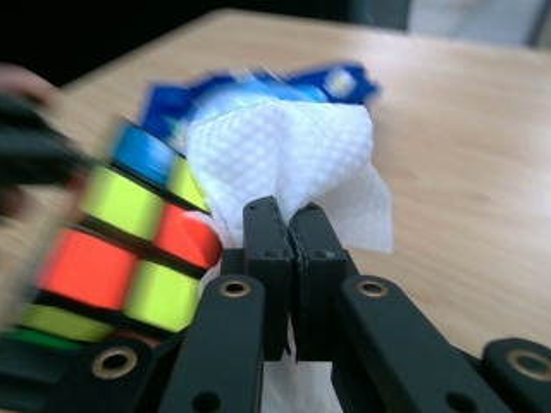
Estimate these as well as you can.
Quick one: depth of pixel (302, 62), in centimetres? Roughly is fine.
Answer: About 44 centimetres from the camera.
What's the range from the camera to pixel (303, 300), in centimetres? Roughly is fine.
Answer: 8 centimetres, roughly.
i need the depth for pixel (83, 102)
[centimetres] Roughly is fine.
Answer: The depth is 42 centimetres.
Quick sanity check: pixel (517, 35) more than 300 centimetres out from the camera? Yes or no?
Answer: No.
